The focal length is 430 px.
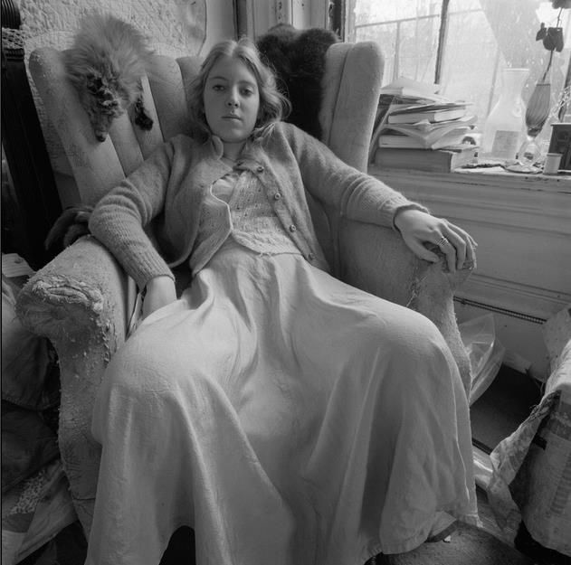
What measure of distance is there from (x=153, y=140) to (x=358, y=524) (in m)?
1.18

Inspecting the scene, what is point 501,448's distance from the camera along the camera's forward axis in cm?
100

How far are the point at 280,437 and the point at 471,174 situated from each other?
1.17m

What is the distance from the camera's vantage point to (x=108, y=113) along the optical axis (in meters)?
1.16

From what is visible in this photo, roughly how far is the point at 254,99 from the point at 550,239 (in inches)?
42.7

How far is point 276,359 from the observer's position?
2.91 feet

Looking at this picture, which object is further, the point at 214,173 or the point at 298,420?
the point at 214,173

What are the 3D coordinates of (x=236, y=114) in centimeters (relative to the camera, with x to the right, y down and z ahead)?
(-13, -46, 116)

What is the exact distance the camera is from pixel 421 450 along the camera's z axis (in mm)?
754

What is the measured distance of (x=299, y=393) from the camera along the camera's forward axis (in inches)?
32.9

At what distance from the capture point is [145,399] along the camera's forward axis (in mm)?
689

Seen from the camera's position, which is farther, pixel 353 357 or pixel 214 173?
pixel 214 173

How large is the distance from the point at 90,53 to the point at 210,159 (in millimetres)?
403

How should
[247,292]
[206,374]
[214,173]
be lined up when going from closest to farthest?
[206,374] → [247,292] → [214,173]

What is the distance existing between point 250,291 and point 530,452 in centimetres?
71

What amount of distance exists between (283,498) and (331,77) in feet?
3.95

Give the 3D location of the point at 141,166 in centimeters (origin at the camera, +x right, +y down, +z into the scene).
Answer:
(-40, -33, 121)

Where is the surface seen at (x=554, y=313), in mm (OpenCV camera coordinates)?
(953, 109, 1520)

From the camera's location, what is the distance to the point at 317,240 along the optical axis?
1.25 meters

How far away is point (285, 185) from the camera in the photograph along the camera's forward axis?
1185 millimetres

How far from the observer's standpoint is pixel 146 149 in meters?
1.32

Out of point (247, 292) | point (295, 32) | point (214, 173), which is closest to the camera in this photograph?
point (247, 292)

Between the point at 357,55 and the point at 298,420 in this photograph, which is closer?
the point at 298,420
